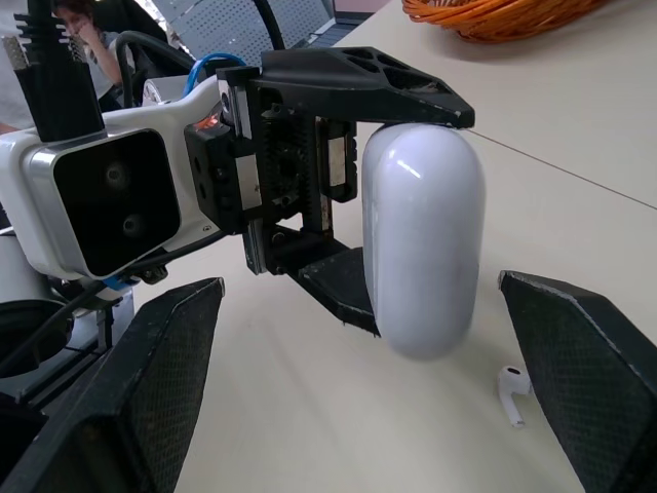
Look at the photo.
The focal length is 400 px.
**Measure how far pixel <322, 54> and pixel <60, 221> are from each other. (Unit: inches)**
Somewhere around 3.8 inches.

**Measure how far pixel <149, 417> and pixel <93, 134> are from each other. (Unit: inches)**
Somewhere around 4.2 inches.

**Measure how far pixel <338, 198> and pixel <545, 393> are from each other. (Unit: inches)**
Somewhere around 4.5 inches.

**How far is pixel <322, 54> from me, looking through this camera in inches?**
It's about 4.4 inches away.

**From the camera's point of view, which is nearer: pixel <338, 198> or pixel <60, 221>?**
Pixel <60, 221>.

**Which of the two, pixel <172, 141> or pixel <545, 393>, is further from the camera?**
The farther one is pixel <172, 141>.

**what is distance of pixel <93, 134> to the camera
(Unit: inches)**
It's about 5.1 inches away.

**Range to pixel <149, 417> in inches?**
Its depth is about 2.4 inches.

